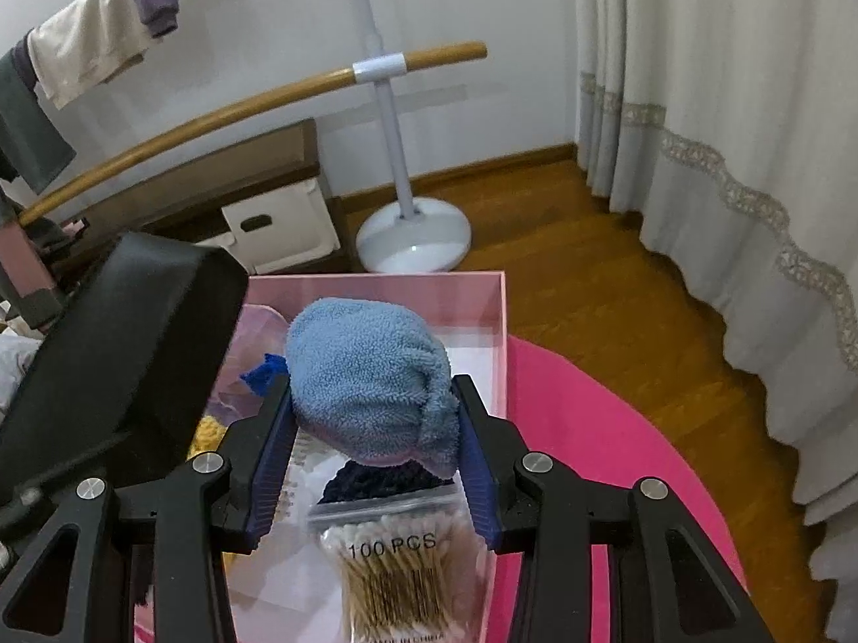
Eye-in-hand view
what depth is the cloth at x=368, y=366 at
0.103 m
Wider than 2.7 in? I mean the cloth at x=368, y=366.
no
